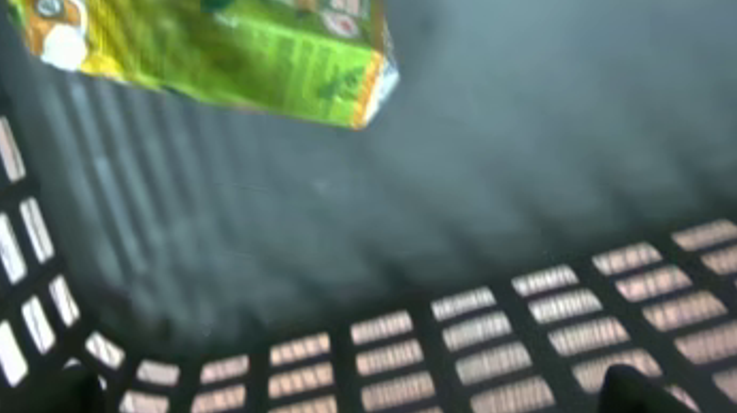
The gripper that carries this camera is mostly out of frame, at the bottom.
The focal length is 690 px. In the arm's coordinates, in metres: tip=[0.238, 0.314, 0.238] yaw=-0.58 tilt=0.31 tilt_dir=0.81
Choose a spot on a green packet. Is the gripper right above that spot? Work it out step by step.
Green packet: pixel (248, 32)
Where the gripper would land: (309, 163)
Gap right in the image ≈ -0.023 m
Gap up in the image ≈ 0.055 m
Image right, in the arm's axes = (cos(yaw), sin(yaw)) = (cos(-0.58), sin(-0.58)) = (0.836, -0.548)
Image up, in the arm's axes = (-sin(yaw), cos(yaw)) = (0.548, 0.836)
Move = gap right · image right + gap up · image up = -0.023 · (0.836, -0.548) + 0.055 · (0.548, 0.836) = (0.011, 0.059) m
New position = tip + move = (0.238, 0.314) + (0.011, 0.059) = (0.249, 0.373) m
Distance to move = √(0.011² + 0.059²) = 0.060 m
Lined up (within 0.02 m)? 0.060 ≥ 0.02, so no
